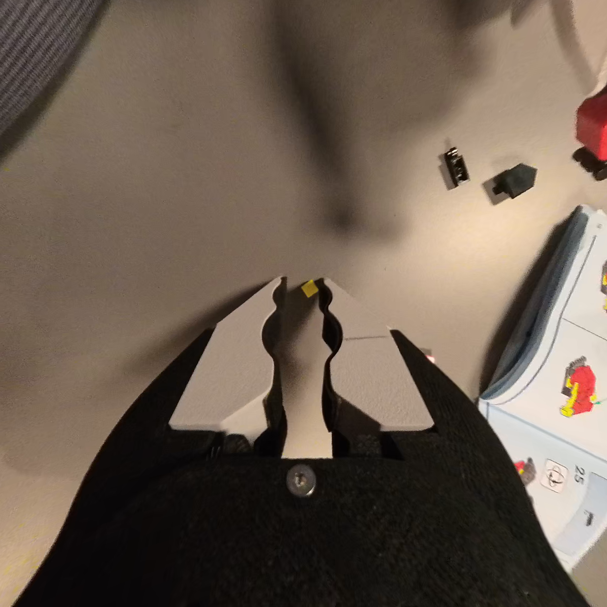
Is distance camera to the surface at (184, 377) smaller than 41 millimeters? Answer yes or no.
no
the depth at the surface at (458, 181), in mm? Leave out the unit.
152
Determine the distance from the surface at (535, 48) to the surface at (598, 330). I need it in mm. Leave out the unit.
171
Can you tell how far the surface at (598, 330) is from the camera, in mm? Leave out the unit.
145
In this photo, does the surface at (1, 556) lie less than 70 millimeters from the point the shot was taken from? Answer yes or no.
no
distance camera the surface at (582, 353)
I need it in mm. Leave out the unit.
143
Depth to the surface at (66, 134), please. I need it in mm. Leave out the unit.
148
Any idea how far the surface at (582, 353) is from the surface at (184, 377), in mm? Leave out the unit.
203
